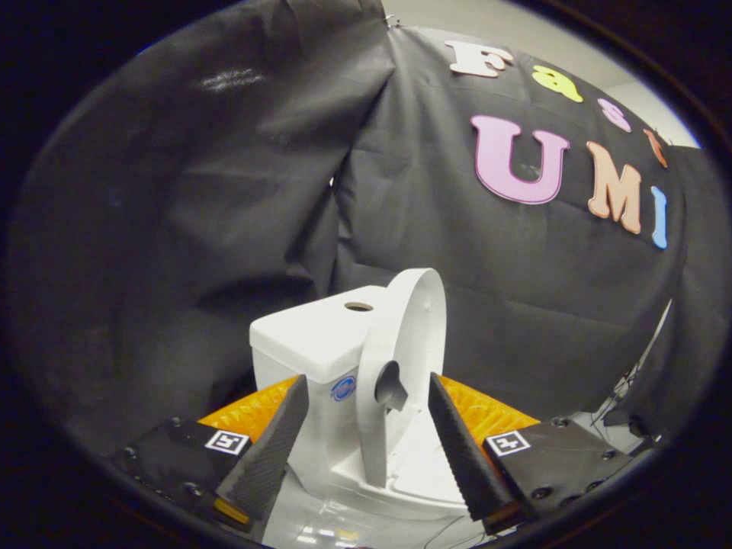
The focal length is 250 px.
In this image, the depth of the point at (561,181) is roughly 0.529 metres.
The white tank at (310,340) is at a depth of 0.247 metres.
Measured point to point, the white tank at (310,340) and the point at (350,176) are 0.602 metres apart.
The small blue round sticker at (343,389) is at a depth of 0.254 metres.
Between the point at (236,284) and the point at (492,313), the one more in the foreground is the point at (236,284).
